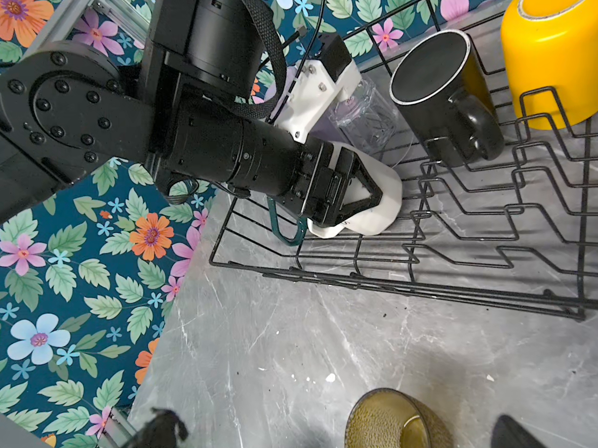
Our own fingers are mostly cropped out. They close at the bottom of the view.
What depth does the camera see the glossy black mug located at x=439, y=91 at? around 27.9 centimeters
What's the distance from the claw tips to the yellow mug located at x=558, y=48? around 29.4 centimeters
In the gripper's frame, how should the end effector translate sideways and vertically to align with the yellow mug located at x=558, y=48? right 17.4 centimeters, then up 10.6 centimeters
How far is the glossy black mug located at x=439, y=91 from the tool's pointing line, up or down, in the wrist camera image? up 7.6 centimeters
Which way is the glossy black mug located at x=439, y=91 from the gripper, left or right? right
